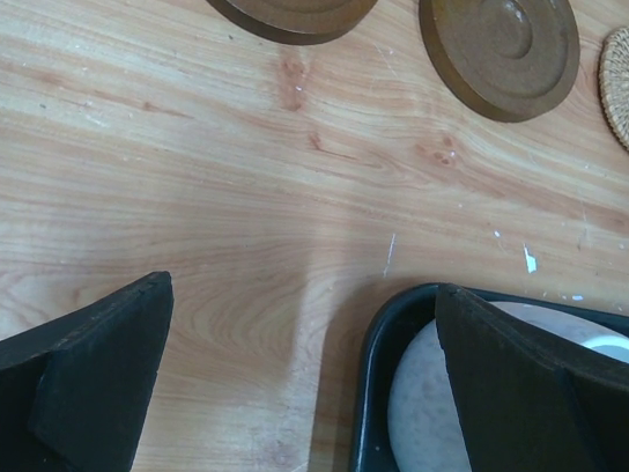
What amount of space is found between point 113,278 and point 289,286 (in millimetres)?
73

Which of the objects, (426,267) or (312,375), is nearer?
(312,375)

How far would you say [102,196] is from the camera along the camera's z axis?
17.6cm

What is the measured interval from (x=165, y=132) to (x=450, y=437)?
0.158 metres

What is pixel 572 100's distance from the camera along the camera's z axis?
288 millimetres

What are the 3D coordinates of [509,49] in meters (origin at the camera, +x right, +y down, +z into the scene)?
(0.112, -0.108, 0.260)

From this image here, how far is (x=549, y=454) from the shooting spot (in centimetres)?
8.0

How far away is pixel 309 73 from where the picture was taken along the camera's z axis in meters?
0.217

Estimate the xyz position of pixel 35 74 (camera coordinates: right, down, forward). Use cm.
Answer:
(-10.9, -6.3, 17.1)

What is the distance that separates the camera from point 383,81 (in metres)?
0.233

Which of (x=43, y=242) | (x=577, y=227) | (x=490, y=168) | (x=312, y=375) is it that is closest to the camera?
(x=43, y=242)

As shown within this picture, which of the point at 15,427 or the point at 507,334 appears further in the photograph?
the point at 507,334

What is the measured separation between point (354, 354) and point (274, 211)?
7.6 cm

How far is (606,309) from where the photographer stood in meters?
0.279

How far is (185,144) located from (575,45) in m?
0.244

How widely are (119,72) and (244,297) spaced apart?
0.107 meters

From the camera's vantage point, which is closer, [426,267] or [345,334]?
[345,334]

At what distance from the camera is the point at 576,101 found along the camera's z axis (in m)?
0.289

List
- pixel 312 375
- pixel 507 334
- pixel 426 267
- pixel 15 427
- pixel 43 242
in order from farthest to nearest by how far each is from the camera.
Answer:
pixel 426 267
pixel 312 375
pixel 43 242
pixel 507 334
pixel 15 427

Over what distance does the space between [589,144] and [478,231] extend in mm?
112

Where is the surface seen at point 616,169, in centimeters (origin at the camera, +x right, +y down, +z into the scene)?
(19.8, -4.4, 29.7)

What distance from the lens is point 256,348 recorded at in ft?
0.634

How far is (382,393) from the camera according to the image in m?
0.191
